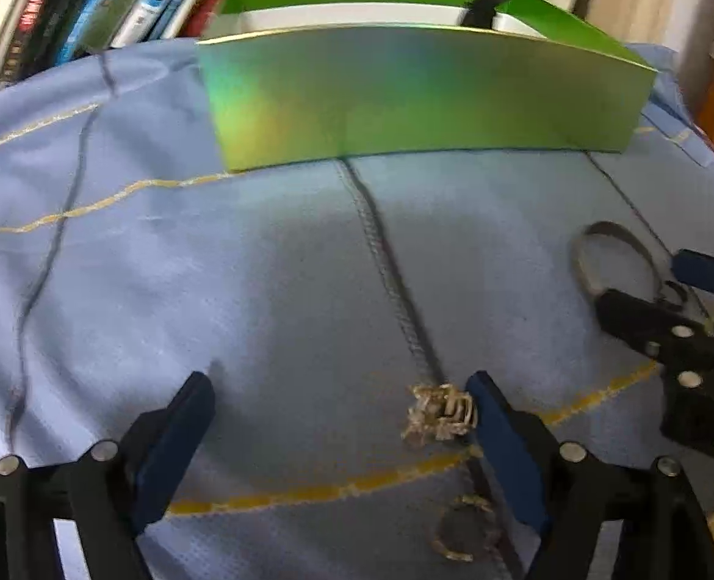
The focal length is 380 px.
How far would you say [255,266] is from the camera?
14.8 cm

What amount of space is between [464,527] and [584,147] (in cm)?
23.4

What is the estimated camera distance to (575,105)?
17.6cm

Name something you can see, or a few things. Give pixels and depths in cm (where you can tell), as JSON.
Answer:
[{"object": "blue cloth", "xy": [154, 284], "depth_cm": 14.0}, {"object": "small ring", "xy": [465, 535]}, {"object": "bangle", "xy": [615, 260]}, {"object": "green open box", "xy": [417, 95], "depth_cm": 16.1}]

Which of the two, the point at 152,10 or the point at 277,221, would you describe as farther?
the point at 152,10

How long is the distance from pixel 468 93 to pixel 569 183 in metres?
0.081

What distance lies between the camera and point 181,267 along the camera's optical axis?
14.6cm

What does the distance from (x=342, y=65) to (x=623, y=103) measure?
18.6 cm

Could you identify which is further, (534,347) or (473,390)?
(534,347)

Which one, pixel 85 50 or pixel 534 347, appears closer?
pixel 534 347

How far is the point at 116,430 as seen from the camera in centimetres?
10.5

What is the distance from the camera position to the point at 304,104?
155 mm

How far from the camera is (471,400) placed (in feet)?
0.356

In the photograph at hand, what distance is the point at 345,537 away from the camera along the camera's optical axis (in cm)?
9.5

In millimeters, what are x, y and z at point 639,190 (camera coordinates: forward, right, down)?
(193, 191, -64)

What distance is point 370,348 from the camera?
13.2 centimetres

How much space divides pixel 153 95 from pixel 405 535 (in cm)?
31.5

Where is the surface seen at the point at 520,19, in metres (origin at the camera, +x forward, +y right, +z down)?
(0.277, 0.168, -0.266)
